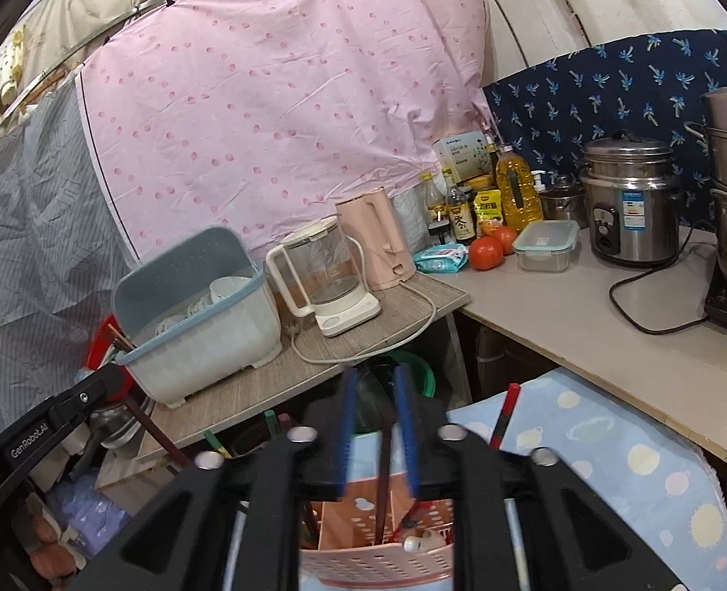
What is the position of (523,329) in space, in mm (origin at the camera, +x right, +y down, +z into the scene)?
(274, 59, 472)

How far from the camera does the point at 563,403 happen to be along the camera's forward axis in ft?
1.12

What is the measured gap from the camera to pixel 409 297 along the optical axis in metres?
0.68

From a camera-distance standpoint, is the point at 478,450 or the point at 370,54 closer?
the point at 478,450

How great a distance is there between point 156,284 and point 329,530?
2.372 feet

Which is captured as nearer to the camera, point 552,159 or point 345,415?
point 345,415

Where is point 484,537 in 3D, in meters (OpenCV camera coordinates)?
(0.023, 0.047, 0.042)

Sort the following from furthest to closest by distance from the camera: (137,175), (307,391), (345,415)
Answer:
(137,175), (307,391), (345,415)

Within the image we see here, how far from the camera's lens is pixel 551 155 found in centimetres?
81.7

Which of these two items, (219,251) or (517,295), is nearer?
(517,295)

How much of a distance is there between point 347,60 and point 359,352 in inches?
33.93

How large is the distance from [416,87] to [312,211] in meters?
0.55

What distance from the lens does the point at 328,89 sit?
2.455 feet

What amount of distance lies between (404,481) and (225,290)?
61.0cm

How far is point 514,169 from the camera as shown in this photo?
2.232 feet

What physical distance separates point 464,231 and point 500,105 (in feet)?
1.74

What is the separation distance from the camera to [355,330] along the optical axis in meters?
0.63

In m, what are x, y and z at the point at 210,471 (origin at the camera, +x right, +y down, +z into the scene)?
(-0.040, 0.044, 0.061)

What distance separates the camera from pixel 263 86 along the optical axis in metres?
0.67

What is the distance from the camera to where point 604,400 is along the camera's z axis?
0.31 meters

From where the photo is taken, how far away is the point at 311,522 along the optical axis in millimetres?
236

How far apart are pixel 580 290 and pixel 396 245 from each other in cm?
41.2

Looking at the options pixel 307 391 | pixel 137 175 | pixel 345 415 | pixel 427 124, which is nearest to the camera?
pixel 345 415
